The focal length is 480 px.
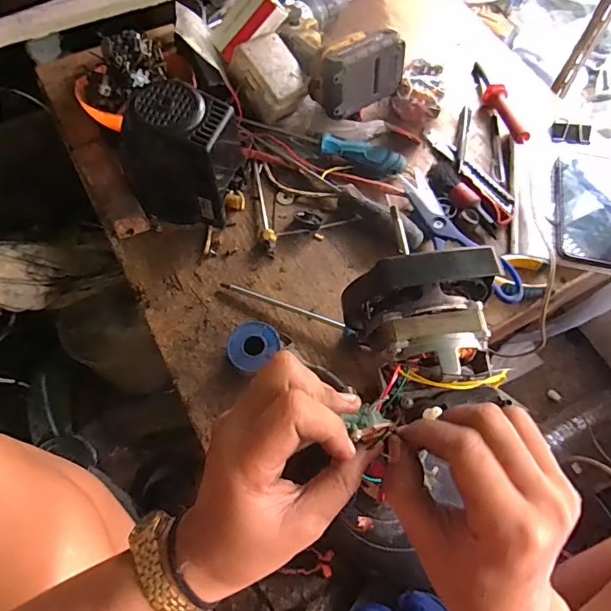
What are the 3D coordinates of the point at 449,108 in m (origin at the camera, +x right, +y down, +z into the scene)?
(0.204, -0.278, 0.674)

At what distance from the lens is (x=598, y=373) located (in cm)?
82.7

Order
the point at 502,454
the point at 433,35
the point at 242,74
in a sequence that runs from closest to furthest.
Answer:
1. the point at 502,454
2. the point at 242,74
3. the point at 433,35

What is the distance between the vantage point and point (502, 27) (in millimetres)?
873

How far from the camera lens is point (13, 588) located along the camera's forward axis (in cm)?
32.7

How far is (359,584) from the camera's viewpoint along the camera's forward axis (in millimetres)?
689

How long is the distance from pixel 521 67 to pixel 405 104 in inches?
9.05

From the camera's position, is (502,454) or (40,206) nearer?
(502,454)

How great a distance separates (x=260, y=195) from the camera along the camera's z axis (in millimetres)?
602

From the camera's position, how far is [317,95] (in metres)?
0.607

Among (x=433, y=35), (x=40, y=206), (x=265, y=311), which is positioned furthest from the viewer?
(x=40, y=206)

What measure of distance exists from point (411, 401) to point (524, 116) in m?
0.504

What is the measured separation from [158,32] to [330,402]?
2.153 ft

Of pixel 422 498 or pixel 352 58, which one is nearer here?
pixel 422 498

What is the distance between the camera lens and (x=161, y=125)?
0.473 meters

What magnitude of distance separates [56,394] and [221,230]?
15.45 inches

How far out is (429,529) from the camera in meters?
0.235

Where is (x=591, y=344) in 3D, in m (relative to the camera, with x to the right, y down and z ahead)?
(0.501, 0.068, 0.836)

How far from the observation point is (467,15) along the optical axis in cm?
77.2

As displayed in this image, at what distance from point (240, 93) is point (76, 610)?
0.566 metres

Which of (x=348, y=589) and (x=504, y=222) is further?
(x=348, y=589)

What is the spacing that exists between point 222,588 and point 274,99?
540 millimetres

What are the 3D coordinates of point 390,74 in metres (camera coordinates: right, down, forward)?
(0.109, -0.295, 0.611)
